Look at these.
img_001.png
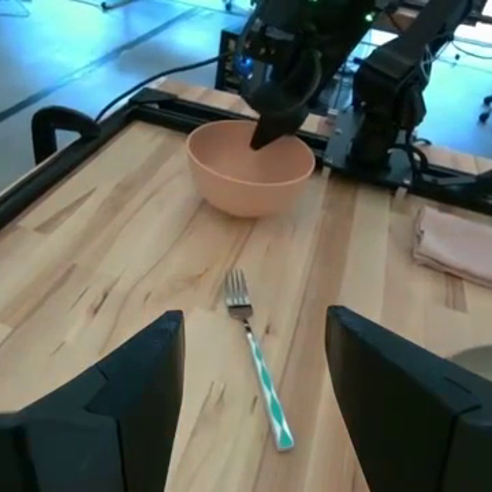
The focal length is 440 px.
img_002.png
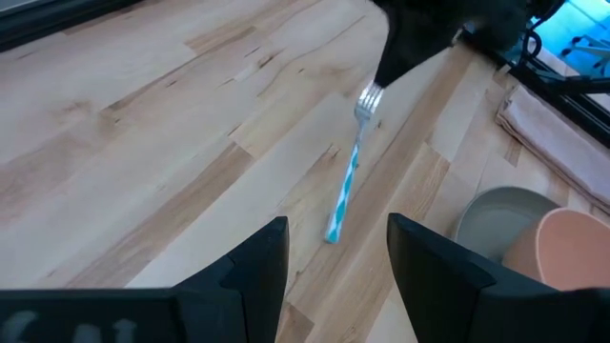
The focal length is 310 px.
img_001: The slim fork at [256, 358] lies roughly 0.281 meters from the fingertips.
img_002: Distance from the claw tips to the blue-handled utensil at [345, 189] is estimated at 0.210 meters.
